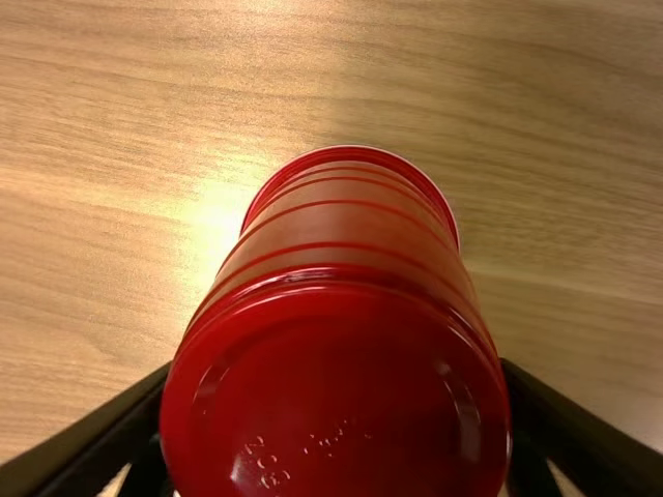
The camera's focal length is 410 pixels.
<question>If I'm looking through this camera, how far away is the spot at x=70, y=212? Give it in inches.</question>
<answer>7.0 in</answer>
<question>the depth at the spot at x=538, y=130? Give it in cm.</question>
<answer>15.8 cm</answer>
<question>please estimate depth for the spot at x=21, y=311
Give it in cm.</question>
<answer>19.2 cm</answer>
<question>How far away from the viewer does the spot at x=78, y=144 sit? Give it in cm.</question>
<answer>16.8 cm</answer>
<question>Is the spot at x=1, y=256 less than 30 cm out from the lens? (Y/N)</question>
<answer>Y</answer>
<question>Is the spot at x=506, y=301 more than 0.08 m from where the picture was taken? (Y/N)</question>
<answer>Y</answer>
